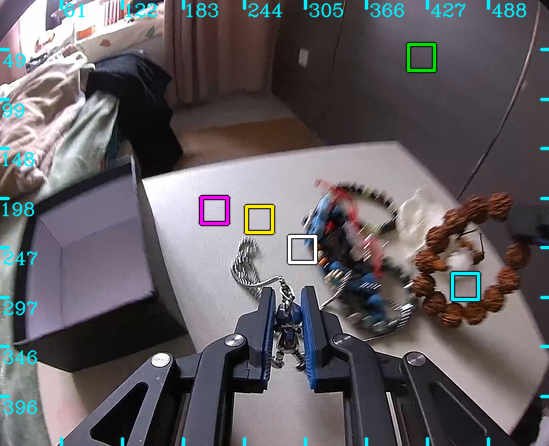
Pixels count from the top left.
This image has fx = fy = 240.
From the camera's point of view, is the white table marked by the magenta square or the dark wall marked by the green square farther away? the dark wall
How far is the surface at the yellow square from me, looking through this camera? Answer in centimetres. 19.7 centimetres
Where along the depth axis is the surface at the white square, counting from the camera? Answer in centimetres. 18.1 centimetres
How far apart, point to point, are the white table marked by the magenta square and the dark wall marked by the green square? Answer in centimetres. 71.8 centimetres
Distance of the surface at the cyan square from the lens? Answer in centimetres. 16.0 centimetres
